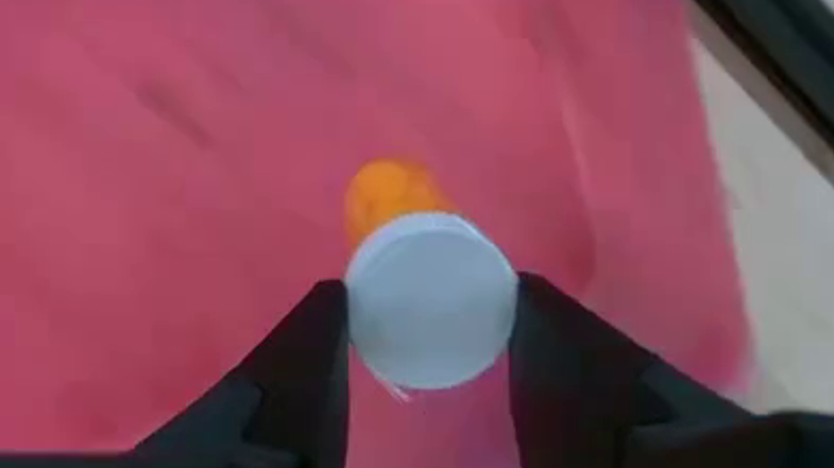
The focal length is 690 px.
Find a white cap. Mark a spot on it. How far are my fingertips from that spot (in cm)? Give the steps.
Where the fingertips would meet: at (391, 305), depth ≈ 10.9 cm
White cap: at (428, 295), depth ≈ 10.3 cm
Forward = object depth − fingertip depth = 10.3 − 10.9 = -0.6 cm
Right of the fingertips ≈ 0.5 cm
Down from the fingertips ≈ -0.2 cm
Total distance = √(forward² + right² + down²) = √((-0.6)² + 0.5² + (-0.2)²) = 0.8 cm
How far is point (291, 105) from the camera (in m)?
0.235
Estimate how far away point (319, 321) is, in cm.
9.0
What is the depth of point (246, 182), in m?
0.236
